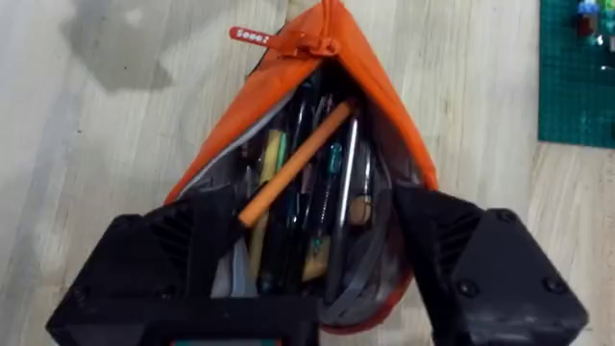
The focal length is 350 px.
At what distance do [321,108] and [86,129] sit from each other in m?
0.18

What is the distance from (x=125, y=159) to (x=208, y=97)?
7.7cm

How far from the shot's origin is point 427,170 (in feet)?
0.62

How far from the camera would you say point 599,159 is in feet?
1.00

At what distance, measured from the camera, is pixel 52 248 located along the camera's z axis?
254mm

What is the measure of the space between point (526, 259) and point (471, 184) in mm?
165

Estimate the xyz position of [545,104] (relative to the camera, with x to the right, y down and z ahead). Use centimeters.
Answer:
(20.1, -5.5, 30.2)

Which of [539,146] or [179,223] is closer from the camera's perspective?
[179,223]

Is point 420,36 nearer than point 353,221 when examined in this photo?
No

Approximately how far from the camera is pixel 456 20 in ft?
1.00

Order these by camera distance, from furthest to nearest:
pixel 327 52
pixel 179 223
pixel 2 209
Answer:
pixel 2 209 → pixel 327 52 → pixel 179 223

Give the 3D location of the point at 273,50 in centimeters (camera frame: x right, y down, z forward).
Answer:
(-2.4, -7.4, 22.2)

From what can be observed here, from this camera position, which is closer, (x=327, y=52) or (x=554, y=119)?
(x=327, y=52)

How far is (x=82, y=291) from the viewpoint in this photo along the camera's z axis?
0.440 ft

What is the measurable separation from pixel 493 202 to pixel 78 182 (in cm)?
32.6

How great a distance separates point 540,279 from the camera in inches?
4.98

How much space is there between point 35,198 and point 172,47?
0.495ft

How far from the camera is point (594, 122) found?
0.30 metres

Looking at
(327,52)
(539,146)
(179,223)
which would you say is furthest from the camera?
(539,146)

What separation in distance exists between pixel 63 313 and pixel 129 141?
0.17 metres

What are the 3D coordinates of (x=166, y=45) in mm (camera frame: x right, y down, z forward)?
(-115, -97, 277)

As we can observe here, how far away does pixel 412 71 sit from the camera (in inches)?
11.64

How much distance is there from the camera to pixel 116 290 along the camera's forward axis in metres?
0.13
